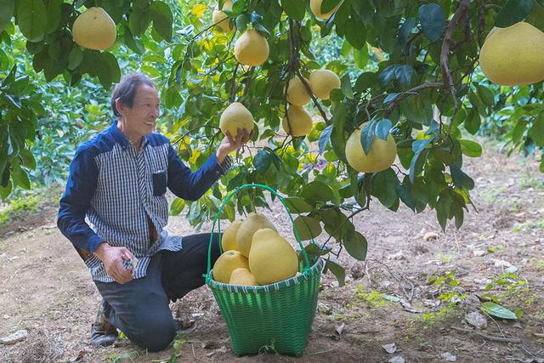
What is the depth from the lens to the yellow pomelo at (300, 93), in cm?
229.7
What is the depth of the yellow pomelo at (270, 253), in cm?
183.2
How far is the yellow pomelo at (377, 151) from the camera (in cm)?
137.6
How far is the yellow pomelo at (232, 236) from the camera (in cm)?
218.2
